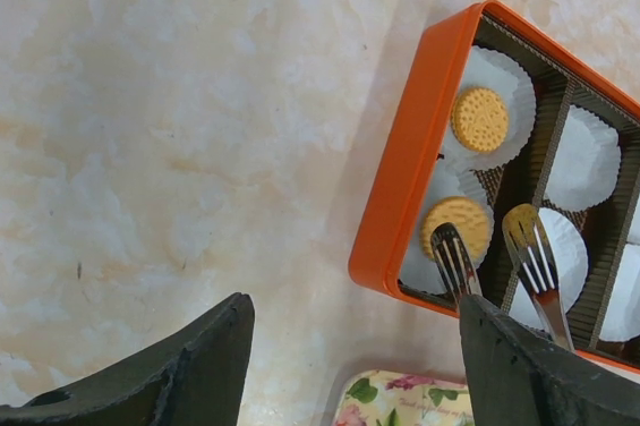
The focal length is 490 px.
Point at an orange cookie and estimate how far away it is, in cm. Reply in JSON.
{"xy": [481, 120], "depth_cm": 36.5}
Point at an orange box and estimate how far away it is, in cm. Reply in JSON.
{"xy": [485, 25], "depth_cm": 32.8}
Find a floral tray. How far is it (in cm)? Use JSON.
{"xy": [404, 412], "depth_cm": 37.2}
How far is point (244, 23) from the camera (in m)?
0.300
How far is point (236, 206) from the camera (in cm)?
30.7
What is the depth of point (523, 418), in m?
0.093
